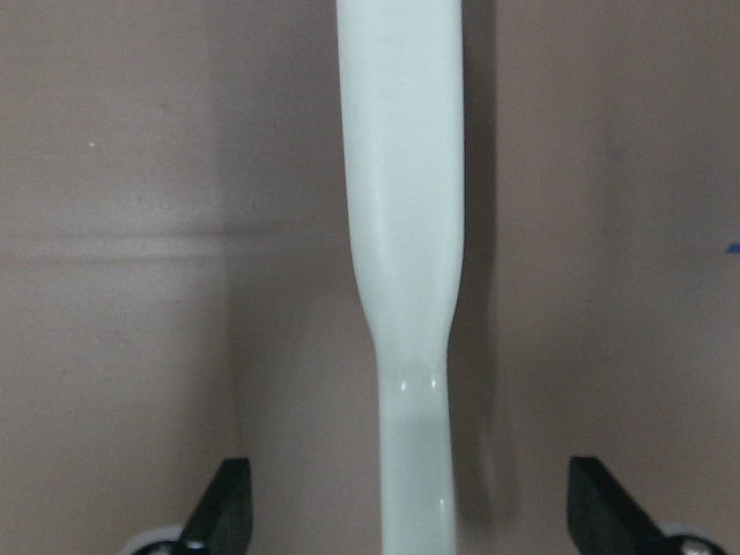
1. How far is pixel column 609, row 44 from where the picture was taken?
221 mm
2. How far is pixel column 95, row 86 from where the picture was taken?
227 mm
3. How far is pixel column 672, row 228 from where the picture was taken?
230 mm
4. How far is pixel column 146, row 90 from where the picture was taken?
227 mm
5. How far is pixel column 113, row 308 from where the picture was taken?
240 mm
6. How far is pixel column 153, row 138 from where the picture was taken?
230 mm
